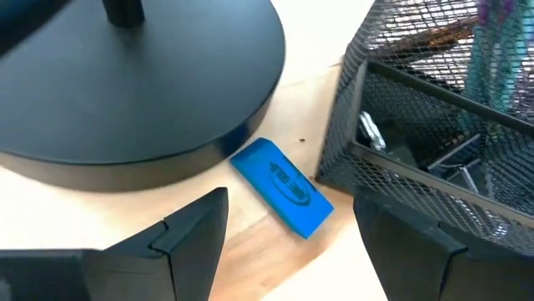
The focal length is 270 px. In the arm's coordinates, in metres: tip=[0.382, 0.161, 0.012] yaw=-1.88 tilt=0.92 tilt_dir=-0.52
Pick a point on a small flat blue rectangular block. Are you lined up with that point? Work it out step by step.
Small flat blue rectangular block: at (281, 185)
Going straight down, the gripper lands at: (288, 206)
Error right in the image ≈ -0.003 m
Error up in the image ≈ 0.010 m
Image right, in the arm's axes = (cos(yaw), sin(yaw)) = (cos(-1.88), sin(-1.88)) = (-0.304, -0.953)
Image up, in the arm's axes = (-sin(yaw), cos(yaw)) = (0.953, -0.304)
Move = error right · image right + error up · image up = -0.003 · (-0.304, -0.953) + 0.010 · (0.953, -0.304) = (0.010, 0.000) m
Goal = tip + move = (0.382, 0.161) + (0.010, 0.000) = (0.392, 0.161) m
Length of the move = √(0.010² + 0.000²) = 0.010 m
Lined up (within 0.02 m)? 0.010 < 0.02, so yes
